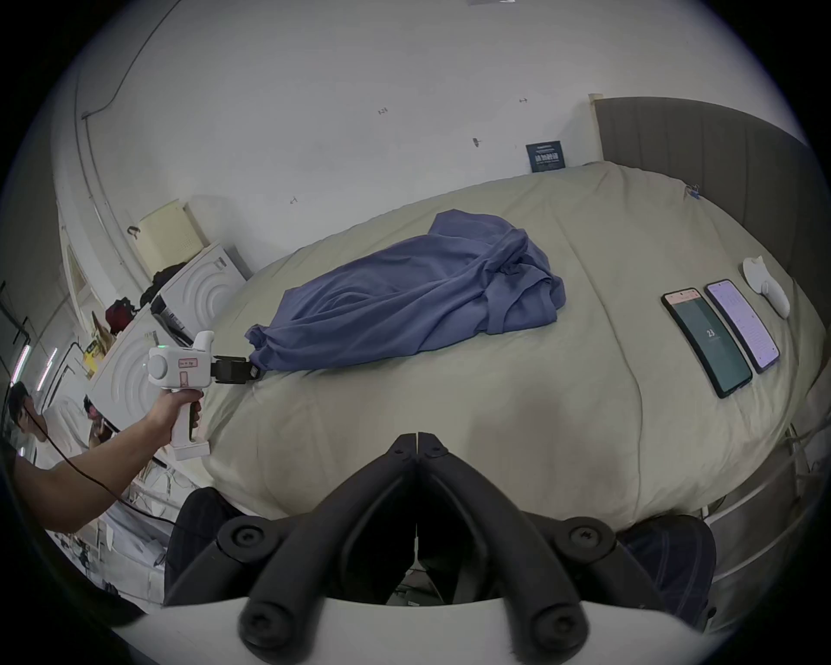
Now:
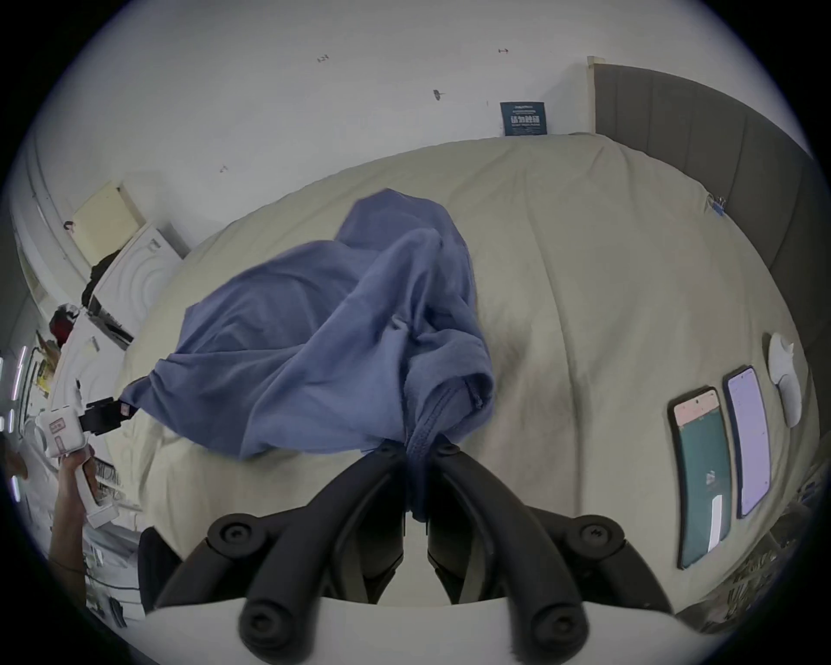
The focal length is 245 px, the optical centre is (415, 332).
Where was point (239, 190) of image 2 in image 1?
[307, 221]
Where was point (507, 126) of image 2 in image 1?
[533, 164]
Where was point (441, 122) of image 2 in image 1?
[480, 164]
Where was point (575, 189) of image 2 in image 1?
[585, 202]
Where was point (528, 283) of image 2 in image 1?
[561, 250]
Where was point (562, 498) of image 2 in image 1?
[607, 339]
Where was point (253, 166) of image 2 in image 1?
[322, 200]
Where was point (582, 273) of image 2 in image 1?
[592, 243]
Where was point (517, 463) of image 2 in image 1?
[574, 324]
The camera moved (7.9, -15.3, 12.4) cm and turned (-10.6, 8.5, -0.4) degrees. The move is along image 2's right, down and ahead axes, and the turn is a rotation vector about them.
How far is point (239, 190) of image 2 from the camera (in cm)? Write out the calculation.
Match in image 1: (307, 221)
Lens distortion: too large to triangulate
Estimated depth ≈ 84.2 cm
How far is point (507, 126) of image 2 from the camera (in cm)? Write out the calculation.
Match in image 1: (533, 164)
Lens distortion: too large to triangulate
Estimated depth ≈ 66.5 cm
